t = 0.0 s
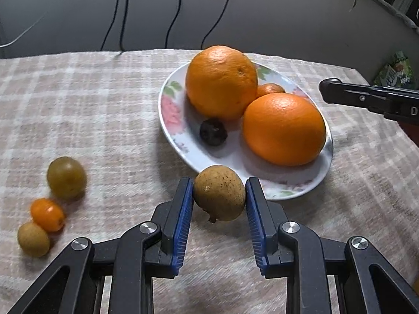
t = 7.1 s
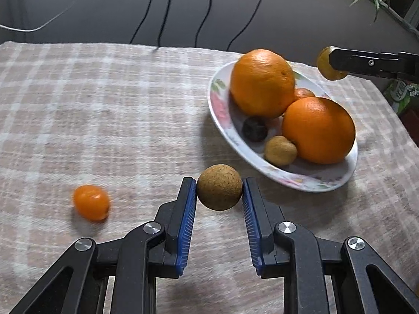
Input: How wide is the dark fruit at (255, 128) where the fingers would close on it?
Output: 1.0 in
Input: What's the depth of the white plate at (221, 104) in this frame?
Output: 8.6 in
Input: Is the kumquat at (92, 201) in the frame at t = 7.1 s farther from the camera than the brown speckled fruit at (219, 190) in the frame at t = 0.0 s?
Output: yes
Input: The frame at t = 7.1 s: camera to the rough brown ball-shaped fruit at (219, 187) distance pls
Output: 4.3 in
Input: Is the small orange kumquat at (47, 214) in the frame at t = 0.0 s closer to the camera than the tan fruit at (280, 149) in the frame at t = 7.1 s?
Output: yes
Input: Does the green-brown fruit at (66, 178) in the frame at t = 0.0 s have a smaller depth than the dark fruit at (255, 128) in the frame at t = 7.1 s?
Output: yes
